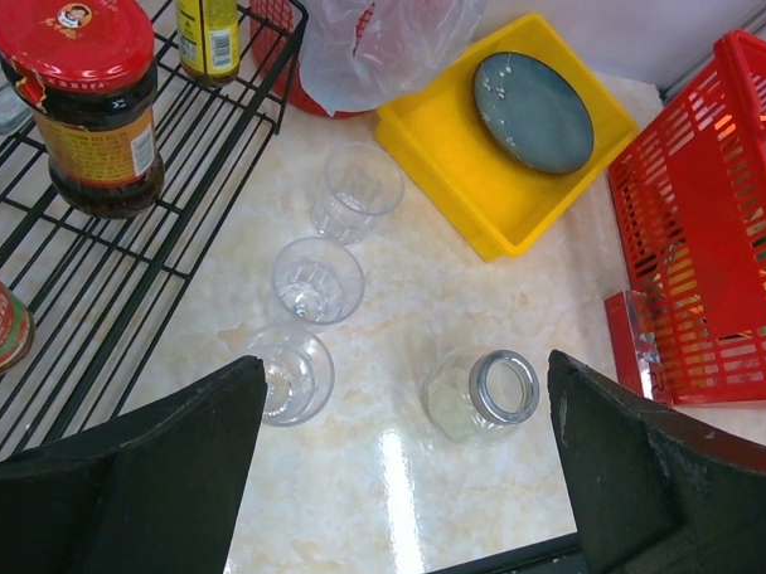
Which edge should a side-to-side scan start from, left or right, if the red lid @ (87, 44) is meant to come ahead of the jar @ (479, 393)?

left

If I widen the canvas only on the side where the red lid @ (87, 44) lies relative to the gripper, do I extend the left or right edge?

left

If the jar @ (479, 393) slid straight toward the gripper, which way would it move across this image, left or right?

left

